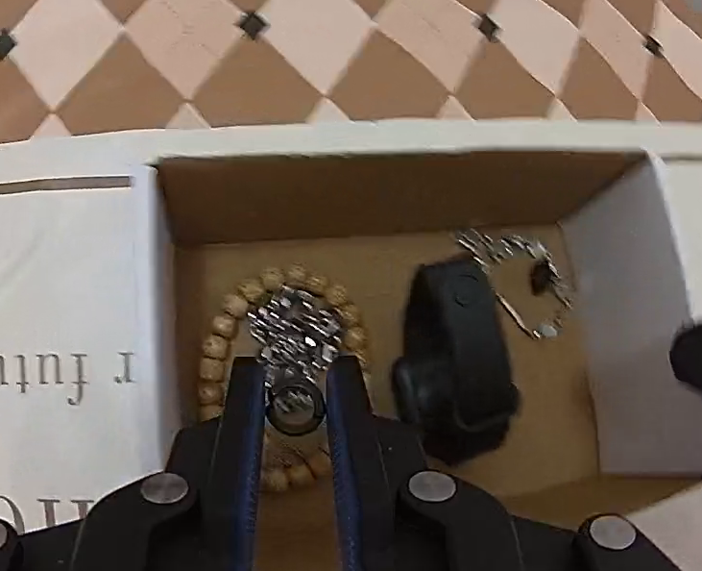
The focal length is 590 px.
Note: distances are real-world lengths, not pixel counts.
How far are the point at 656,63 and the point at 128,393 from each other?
332 mm

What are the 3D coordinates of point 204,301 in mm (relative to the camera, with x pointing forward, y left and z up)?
(217, 55, -6)

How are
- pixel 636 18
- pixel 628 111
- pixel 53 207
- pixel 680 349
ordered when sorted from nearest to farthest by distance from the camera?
pixel 680 349
pixel 53 207
pixel 628 111
pixel 636 18

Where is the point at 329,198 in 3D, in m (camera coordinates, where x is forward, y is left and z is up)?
(0.197, 0.007, 0.029)

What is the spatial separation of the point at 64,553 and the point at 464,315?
140 mm

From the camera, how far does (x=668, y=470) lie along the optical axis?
0.19 m

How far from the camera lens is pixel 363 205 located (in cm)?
20.5

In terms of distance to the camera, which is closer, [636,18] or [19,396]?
[19,396]

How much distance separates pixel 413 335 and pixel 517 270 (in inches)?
2.57

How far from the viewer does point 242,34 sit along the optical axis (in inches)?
9.79

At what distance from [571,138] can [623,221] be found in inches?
2.97

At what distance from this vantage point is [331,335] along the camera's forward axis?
22.0 centimetres

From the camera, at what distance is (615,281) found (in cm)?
22.3

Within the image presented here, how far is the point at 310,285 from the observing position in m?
0.22

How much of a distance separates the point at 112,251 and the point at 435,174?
125mm

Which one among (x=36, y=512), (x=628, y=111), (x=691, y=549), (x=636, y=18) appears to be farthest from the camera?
(x=636, y=18)

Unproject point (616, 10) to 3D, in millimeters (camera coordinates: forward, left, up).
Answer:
(307, -167, 162)

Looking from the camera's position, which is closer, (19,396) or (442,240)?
(19,396)

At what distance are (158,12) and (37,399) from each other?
0.592ft

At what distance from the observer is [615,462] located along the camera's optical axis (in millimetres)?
227

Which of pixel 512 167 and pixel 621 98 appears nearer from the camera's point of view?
pixel 512 167

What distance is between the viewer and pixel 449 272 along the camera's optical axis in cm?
18.4

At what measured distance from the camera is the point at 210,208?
18.8cm
